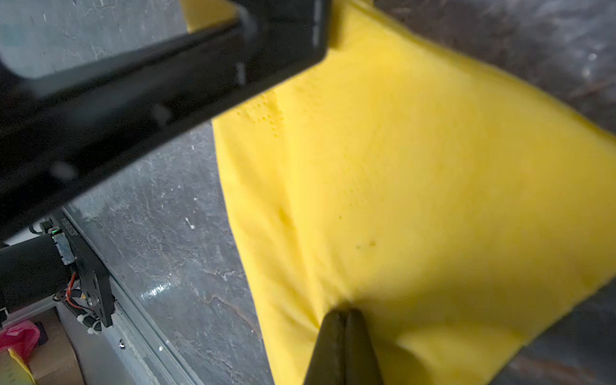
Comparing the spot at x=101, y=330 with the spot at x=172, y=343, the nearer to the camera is the spot at x=172, y=343.
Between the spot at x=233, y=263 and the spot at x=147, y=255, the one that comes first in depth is the spot at x=233, y=263.
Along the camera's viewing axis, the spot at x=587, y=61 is 0.047 metres out.
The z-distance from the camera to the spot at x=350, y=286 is 0.090 metres.
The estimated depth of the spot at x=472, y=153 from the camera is 0.059 metres.
